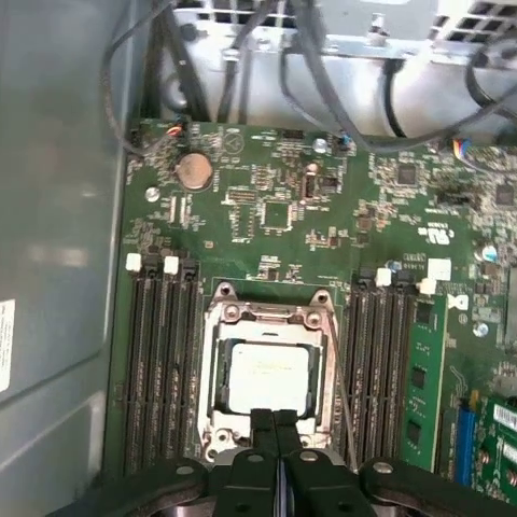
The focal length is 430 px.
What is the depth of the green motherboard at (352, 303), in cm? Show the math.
Actual span ≈ 22.5 cm
Endpoints: (115, 299), (506, 307)
Apparent span = √((506 − 115)² + (307 − 299)²) = 391 px
Distance = focal length × actual span / apparent span = 430 × 22.5 / 391 = 24.7 cm
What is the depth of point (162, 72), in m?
0.26
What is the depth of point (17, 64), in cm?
13.6
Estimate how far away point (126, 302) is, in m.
0.24
